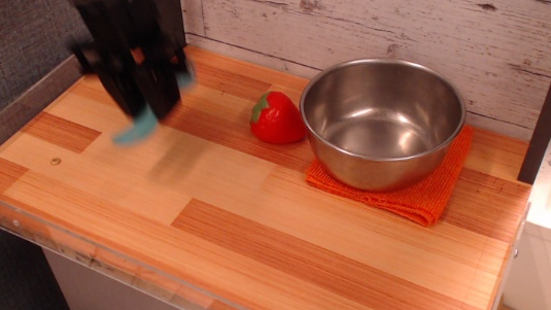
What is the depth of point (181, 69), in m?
0.436
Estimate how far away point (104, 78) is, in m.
0.460
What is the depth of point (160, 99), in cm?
45.6
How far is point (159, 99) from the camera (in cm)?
45.5
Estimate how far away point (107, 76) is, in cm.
45.7
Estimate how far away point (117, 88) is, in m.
0.463
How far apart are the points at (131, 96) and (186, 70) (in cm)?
6.6
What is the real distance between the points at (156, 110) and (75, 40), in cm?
7.8
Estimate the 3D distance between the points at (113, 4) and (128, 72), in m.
0.059
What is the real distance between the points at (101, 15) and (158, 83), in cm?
6.0
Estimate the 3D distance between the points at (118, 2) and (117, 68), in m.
0.057
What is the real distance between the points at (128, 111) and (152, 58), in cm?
6.0
